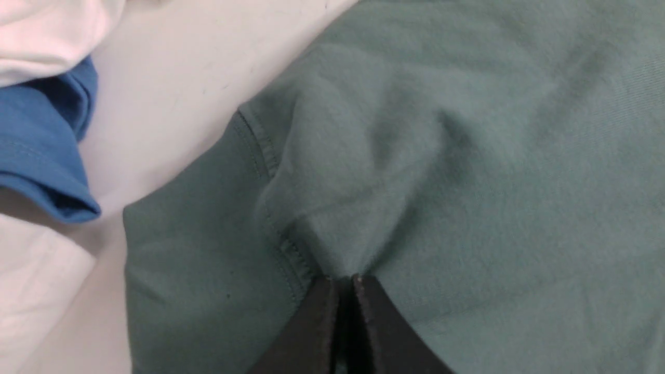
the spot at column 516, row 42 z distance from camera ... 17 cm.
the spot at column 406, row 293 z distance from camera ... 16 cm.
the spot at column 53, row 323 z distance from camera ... 17 cm.
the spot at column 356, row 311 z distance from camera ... 10 cm.
